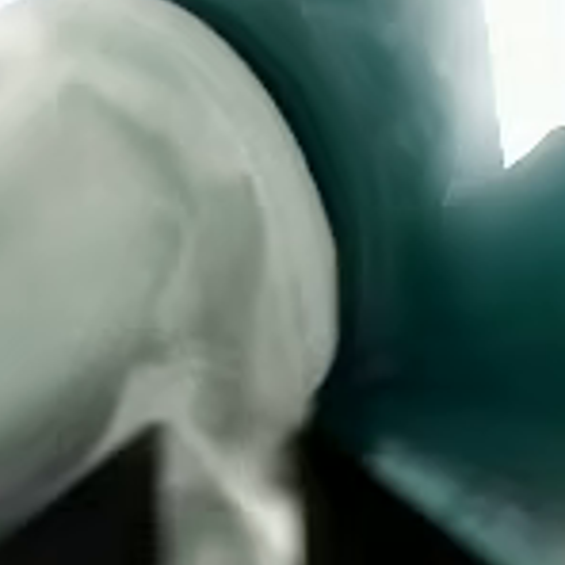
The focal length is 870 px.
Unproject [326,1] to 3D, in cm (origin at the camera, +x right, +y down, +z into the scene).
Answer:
(0.6, -3.7, 11.9)

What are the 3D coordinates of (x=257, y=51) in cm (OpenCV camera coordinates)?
(-0.4, -3.3, 12.8)

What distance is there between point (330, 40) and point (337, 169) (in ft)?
0.061

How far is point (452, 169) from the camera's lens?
0.394ft

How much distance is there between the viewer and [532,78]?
0.110m

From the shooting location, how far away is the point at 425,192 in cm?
12.4

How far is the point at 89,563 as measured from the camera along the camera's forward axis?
10.5 cm

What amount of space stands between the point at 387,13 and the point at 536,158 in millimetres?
26

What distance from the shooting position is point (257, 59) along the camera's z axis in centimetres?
12.9

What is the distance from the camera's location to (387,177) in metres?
0.126

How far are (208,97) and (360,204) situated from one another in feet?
0.093

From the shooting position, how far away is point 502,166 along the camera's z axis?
4.58 inches

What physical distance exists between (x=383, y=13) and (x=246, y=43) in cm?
2.2

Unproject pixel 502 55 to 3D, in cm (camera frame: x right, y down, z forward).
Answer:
(2.6, -2.7, 11.0)

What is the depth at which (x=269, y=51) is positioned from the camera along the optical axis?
5.01 inches

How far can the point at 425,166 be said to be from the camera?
0.401 ft
